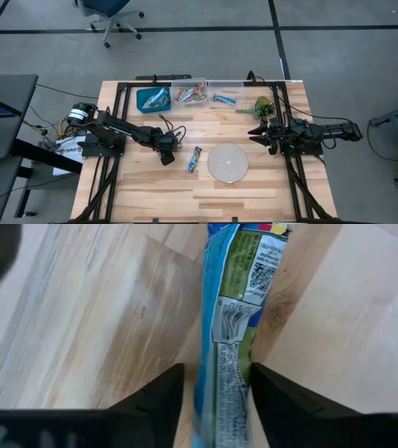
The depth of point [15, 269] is 11 centimeters.
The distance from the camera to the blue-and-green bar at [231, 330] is 9 centimeters.
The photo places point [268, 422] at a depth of 8 centimeters.
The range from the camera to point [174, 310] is 11 centimeters.
